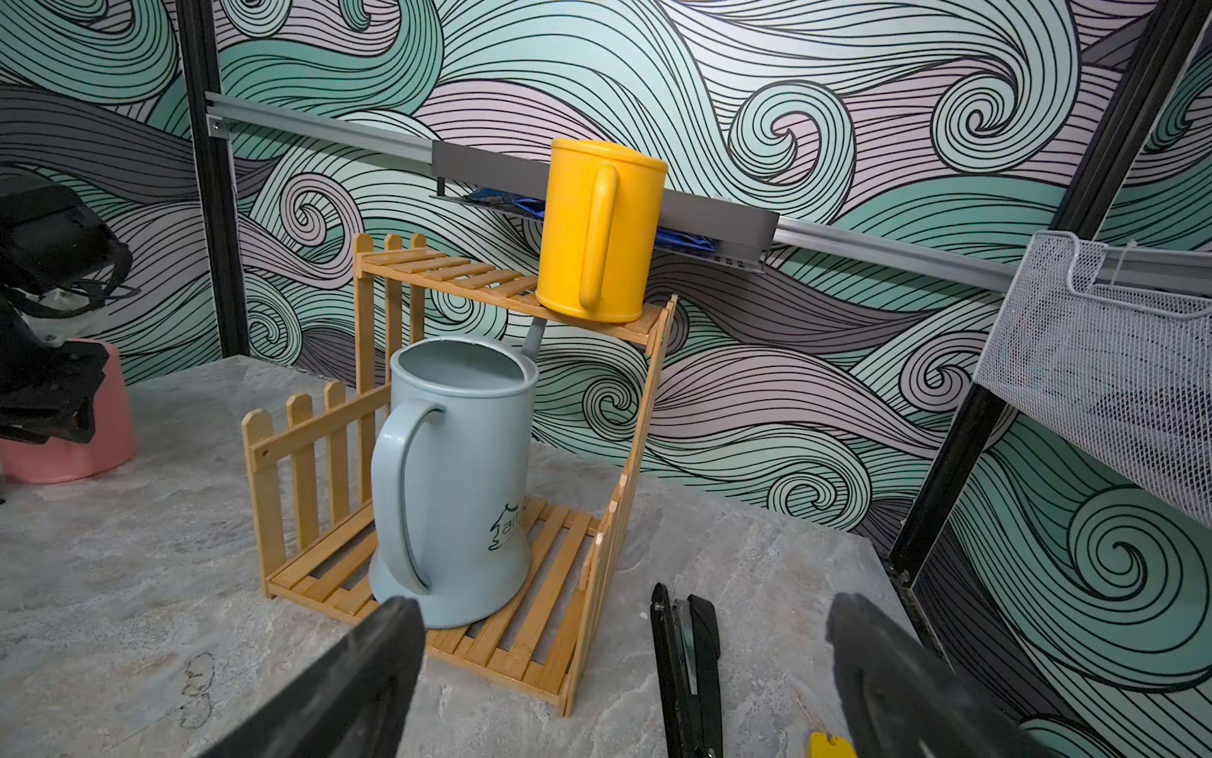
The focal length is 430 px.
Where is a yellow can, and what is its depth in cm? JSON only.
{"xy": [603, 182], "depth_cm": 29.1}
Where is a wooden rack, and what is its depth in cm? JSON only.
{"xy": [322, 580], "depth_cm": 38.3}
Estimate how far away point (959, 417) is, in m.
0.574
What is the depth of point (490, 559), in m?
0.367
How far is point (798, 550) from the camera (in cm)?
58.0
